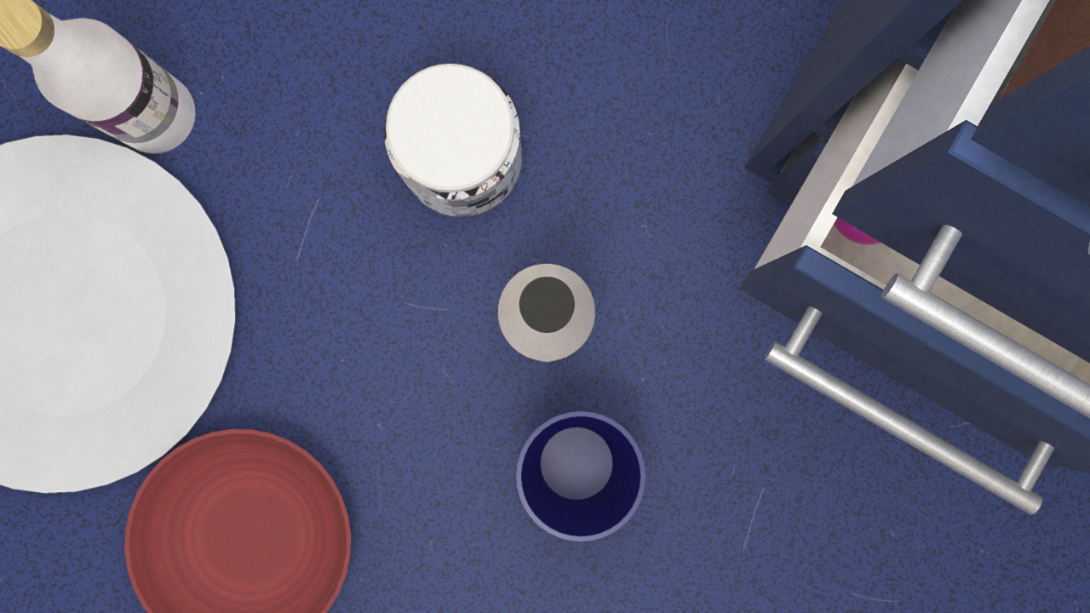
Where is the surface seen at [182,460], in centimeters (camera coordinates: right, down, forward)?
(-25.5, 10.8, 82.7)

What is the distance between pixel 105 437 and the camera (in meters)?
0.85

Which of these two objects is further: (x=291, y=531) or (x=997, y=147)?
(x=291, y=531)

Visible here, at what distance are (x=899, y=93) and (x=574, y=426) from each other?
0.36m

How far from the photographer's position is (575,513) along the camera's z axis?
0.81m

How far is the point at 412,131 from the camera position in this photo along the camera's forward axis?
75.3 cm

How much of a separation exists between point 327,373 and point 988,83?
57.1 cm

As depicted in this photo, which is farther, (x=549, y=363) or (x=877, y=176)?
(x=549, y=363)

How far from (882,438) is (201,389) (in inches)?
19.49

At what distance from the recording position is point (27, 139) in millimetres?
849

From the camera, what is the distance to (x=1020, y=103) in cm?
31.5

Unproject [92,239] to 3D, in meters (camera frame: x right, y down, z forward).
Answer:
(-0.332, -0.049, 0.860)

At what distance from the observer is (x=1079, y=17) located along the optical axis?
0.32 metres

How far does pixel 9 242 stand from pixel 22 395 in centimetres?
11.3

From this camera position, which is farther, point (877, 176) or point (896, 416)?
point (896, 416)

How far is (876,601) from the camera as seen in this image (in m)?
0.85

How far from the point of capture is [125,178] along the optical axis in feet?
2.80
